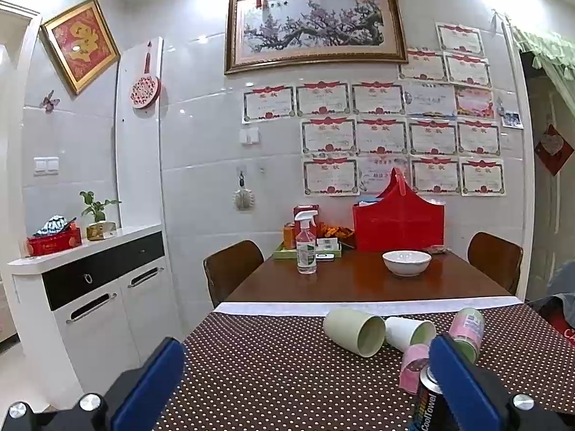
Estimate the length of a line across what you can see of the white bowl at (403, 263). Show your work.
True span ≈ 15.1 cm
Opposite edges: (384, 263), (429, 263)
Span in the image = 429 − 384 = 45 px
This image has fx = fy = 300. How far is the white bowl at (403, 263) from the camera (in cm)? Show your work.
Distance from the camera = focal length × true span ÷ span in the image = 300 × 15.1 ÷ 45 = 100.7 cm
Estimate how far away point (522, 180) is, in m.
1.332
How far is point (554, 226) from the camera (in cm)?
181.2
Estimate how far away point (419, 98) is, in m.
1.322
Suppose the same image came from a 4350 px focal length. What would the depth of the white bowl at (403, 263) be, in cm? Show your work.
Distance from the camera = focal length × true span ÷ span in the image = 4350 × 15.1 ÷ 45 = 1459.7 cm
